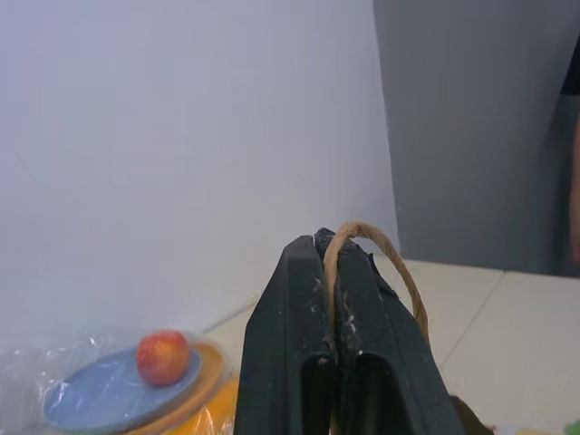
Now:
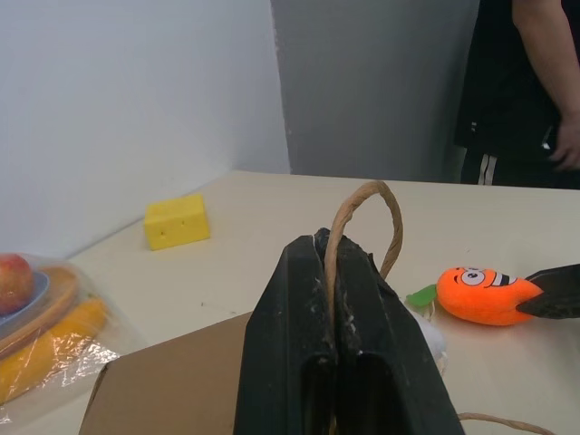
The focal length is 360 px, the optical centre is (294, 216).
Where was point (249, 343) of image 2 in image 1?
on the gripper
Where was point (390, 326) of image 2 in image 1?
on the gripper
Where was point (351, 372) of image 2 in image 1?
on the gripper
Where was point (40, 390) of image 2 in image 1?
out of view
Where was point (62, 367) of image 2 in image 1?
out of view
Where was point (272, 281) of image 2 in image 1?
on the gripper
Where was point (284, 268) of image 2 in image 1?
on the gripper
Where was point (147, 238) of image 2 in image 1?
hidden
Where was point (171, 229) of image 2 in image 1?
hidden
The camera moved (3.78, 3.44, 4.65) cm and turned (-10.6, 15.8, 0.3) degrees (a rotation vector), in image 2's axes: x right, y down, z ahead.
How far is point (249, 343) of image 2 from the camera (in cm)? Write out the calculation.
In image 1: it moves with the camera, so can't triangulate
Depth by eye ≈ 6.2 cm
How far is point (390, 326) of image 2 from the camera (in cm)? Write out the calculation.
In image 1: it moves with the camera, so can't triangulate
Depth by eye ≈ 6.1 cm
